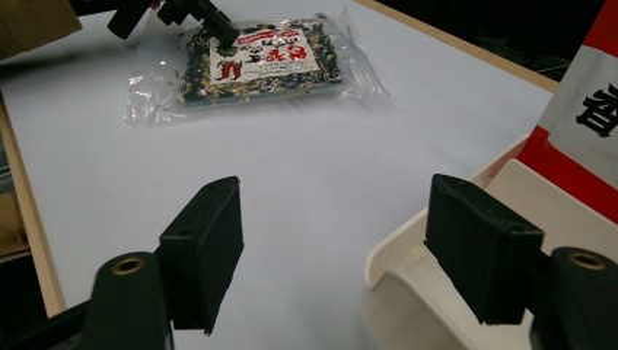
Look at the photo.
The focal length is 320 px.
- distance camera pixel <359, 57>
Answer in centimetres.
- roughly 40.4 cm
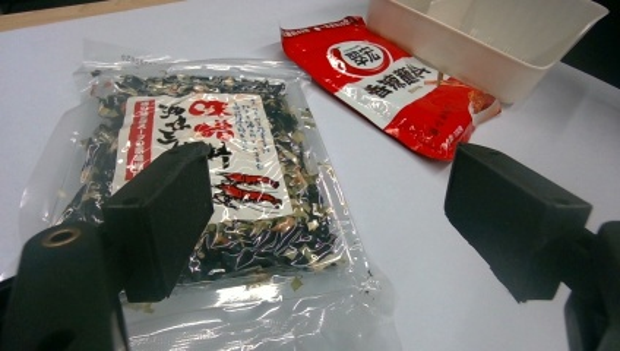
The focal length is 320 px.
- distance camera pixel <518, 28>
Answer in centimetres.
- roughly 40.7 cm
